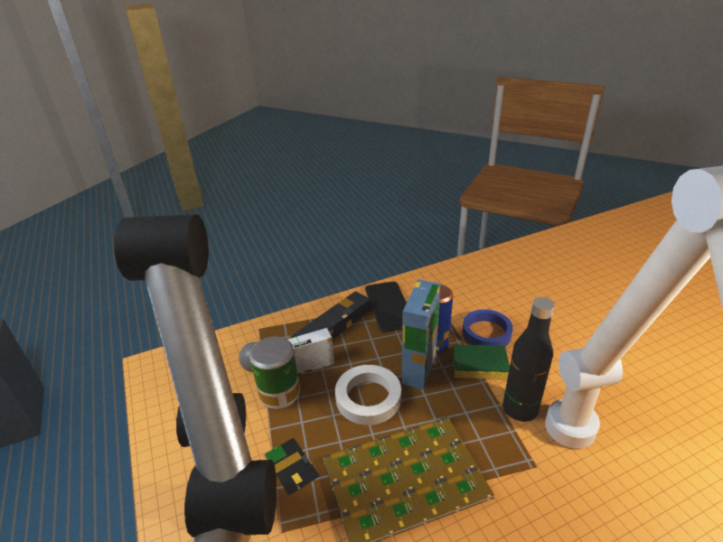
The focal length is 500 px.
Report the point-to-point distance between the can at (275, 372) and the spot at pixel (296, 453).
13.3cm
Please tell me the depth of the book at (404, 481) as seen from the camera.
74.9cm
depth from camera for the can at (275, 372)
82.4cm
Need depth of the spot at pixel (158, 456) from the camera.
81.3cm
